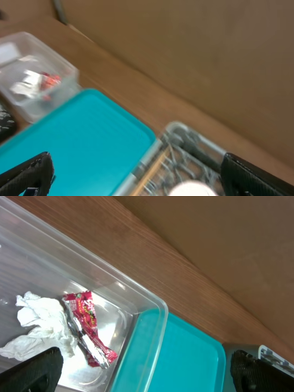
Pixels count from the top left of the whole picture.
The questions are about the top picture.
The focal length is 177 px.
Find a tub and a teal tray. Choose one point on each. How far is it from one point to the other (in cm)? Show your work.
Tub: pixel (23, 65), depth: about 67.6 cm
Teal tray: pixel (72, 136), depth: about 49.5 cm
Gap in the image plane: about 34.5 cm
Depth gap = 67.6 - 49.5 = 18.1 cm
Straight-line distance = sqrt(gap in the image plane^2 + depth gap^2) = sqrt(34.5^2 + 18.1^2) = 39.0 cm
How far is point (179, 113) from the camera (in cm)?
56.9
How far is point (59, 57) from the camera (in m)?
0.564
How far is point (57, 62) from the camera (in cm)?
61.0
